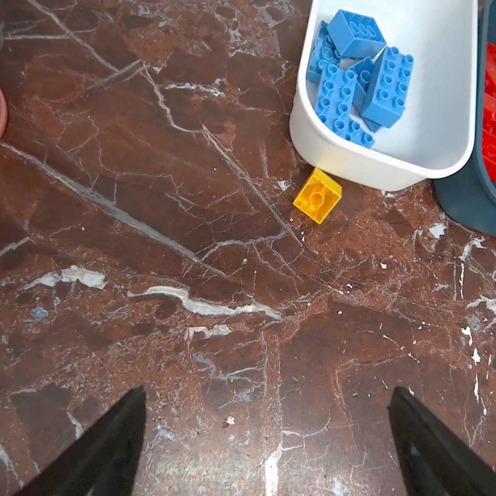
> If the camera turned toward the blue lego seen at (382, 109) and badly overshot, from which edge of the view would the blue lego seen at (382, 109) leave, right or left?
left
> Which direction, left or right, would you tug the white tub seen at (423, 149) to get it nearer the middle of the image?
left
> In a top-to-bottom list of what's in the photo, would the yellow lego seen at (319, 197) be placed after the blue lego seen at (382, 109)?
yes
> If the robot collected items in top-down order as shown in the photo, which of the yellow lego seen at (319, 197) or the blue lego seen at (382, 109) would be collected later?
the yellow lego
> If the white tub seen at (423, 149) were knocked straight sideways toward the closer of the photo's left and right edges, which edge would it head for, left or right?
right
